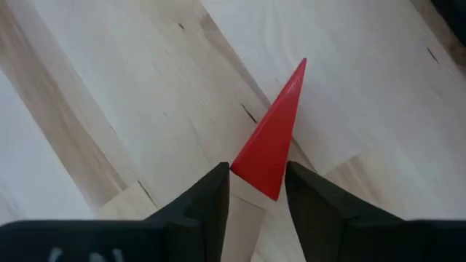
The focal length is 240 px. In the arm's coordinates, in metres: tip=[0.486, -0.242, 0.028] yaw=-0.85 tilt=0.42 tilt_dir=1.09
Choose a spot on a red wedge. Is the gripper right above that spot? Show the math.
Red wedge: at (271, 137)
Spot straight below the gripper: (259, 172)
Offset right in the image ≈ 0.005 m
Offset up in the image ≈ 0.015 m
Image right, in the arm's axes = (cos(yaw), sin(yaw)) = (cos(-0.85), sin(-0.85)) = (0.660, -0.751)
Image up, in the arm's axes = (-sin(yaw), cos(yaw)) = (0.751, 0.660)
Move = offset right × image right + offset up × image up = 0.005 × (0.660, -0.751) + 0.015 × (0.751, 0.660) = (0.015, 0.006) m
Target = tip + move = (0.486, -0.242) + (0.015, 0.006) = (0.501, -0.236) m
Length of the move = √(0.015² + 0.006²) = 0.016 m
Lined up (within 0.02 m)? 0.016 < 0.02, so yes
